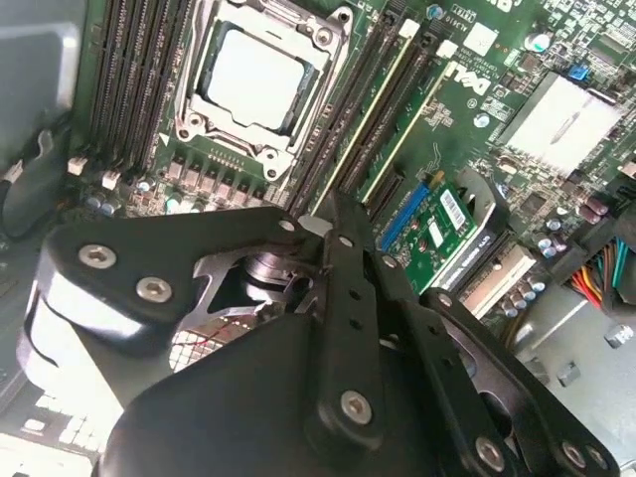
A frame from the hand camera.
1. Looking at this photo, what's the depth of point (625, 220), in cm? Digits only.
21.4
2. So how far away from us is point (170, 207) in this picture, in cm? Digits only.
24.9
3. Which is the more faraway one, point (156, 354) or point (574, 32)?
point (574, 32)
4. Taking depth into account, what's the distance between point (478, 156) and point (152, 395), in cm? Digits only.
22.0
